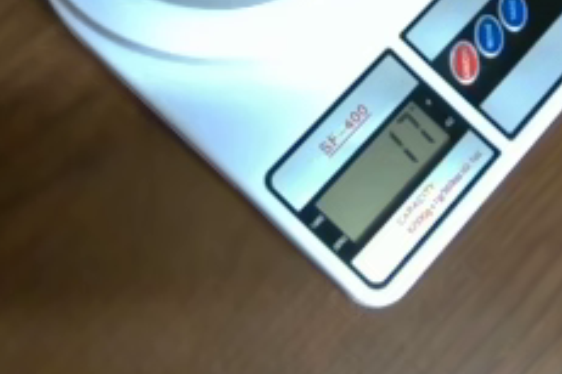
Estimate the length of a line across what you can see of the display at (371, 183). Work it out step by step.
True size ≈ 5.2 cm
Endpoints: (335, 223), (432, 117)
Apparent size = √((432 − 335)² + (223 − 117)²) = 144 px
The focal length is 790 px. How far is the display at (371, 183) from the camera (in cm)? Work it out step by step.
Distance from the camera = focal length × true size / apparent size = 790 × 5.2 / 144 = 28.5 cm
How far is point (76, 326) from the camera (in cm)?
27.4
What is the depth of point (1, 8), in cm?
31.2
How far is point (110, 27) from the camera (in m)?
0.268
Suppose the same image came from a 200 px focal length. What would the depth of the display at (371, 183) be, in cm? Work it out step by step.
Distance from the camera = focal length × true size / apparent size = 200 × 5.2 / 144 = 7.2 cm
